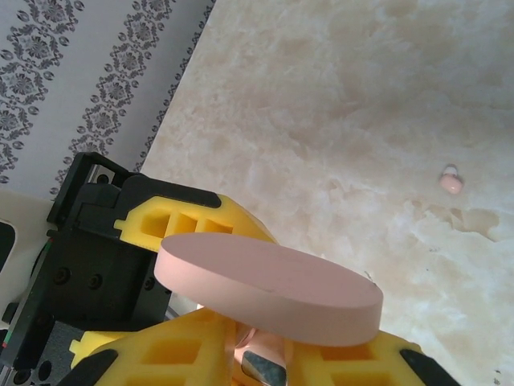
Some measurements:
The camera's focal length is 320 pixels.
<question>How far up or down in the gripper frame must the TCP shift to be aligned with the lid at (265, 281)?</question>
<answer>To bring the jaws onto the lid at (265, 281) vertically in the wrist view, the gripper should travel 2.8cm up.</answer>
<question>How far is the lid at (265, 281) displaced sideways from the gripper fingers?</question>
<answer>The TCP must translate sideways to align with the lid at (265, 281), by 0.1cm to the right.</answer>
